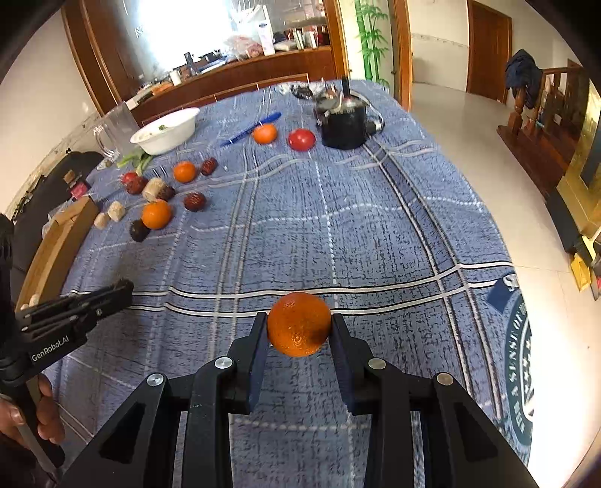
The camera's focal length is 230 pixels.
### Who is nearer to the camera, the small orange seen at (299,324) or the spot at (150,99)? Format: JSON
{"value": "small orange seen at (299,324)"}

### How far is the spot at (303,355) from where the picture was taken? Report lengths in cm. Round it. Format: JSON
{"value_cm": 10}

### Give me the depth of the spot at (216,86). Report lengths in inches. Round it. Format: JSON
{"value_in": 29}

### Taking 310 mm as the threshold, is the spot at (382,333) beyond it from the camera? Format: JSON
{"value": false}

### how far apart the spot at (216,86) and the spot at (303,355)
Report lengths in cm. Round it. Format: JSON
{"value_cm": 105}

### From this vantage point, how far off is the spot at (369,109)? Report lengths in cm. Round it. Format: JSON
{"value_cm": 26}

